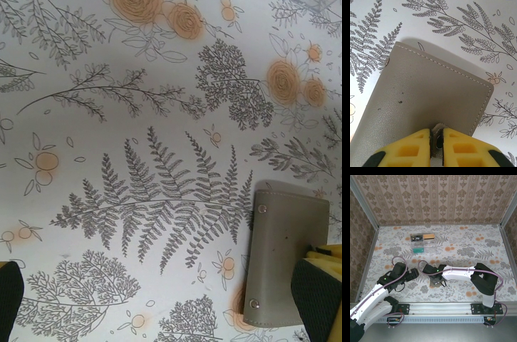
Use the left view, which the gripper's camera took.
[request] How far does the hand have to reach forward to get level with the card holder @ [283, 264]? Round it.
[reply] About 9 centimetres.
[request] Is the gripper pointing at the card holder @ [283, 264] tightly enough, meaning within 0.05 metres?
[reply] No.
